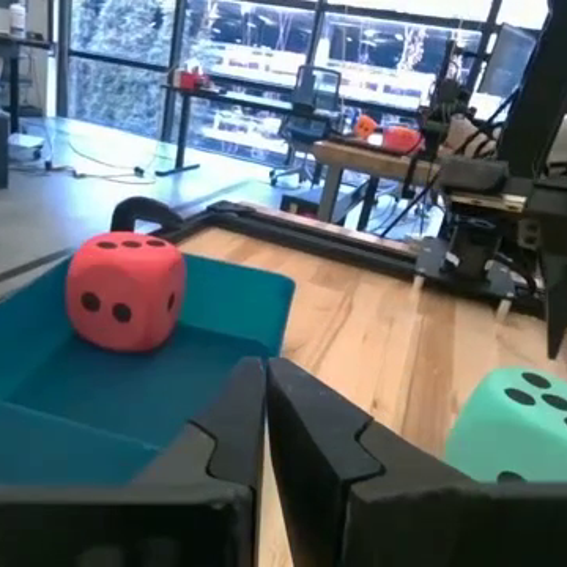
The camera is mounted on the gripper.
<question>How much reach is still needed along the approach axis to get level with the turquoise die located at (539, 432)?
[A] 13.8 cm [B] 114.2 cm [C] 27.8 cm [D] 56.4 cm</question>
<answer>A</answer>
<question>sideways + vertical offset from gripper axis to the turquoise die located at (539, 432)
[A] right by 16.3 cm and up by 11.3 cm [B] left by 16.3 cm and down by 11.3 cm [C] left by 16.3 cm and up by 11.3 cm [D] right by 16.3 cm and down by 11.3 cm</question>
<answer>D</answer>
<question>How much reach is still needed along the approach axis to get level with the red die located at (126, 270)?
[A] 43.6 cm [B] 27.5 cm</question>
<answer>B</answer>
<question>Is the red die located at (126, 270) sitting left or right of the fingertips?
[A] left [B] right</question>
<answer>A</answer>
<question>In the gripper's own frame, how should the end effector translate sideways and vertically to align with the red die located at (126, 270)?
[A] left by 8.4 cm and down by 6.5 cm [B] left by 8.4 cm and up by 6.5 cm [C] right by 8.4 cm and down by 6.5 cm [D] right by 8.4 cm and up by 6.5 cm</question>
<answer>A</answer>
